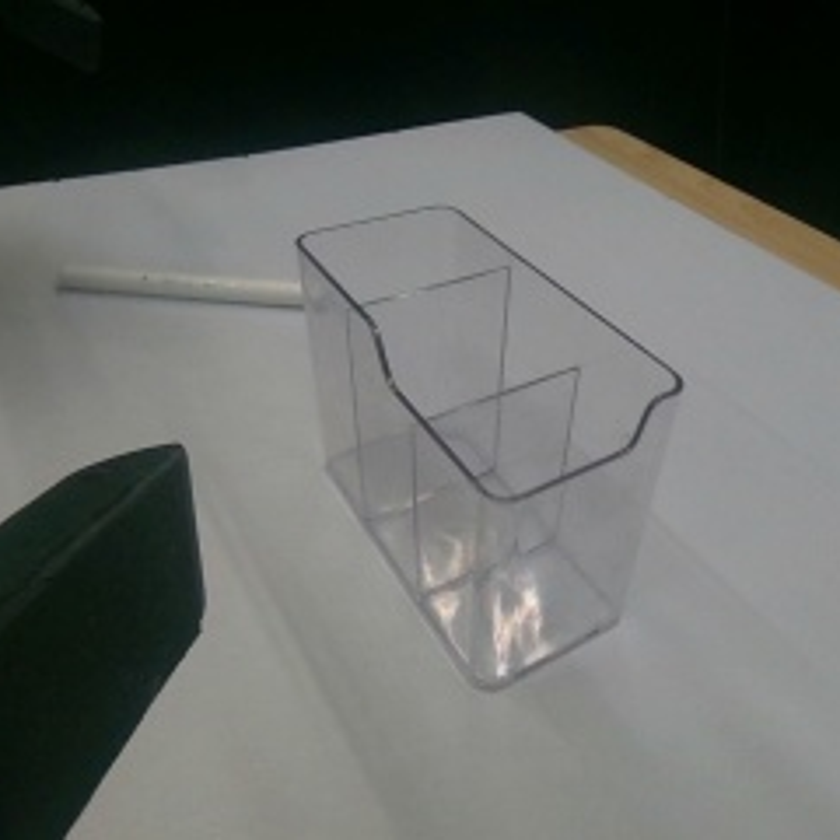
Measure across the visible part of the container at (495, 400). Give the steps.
Actual span ≈ 15.6 cm
Opposite edges: (366, 222), (621, 599)
Span in pixels = √((621 - 366)² + (599 - 222)²) = 455 px
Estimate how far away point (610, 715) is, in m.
0.238
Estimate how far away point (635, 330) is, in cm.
41.7
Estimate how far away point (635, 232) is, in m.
0.512
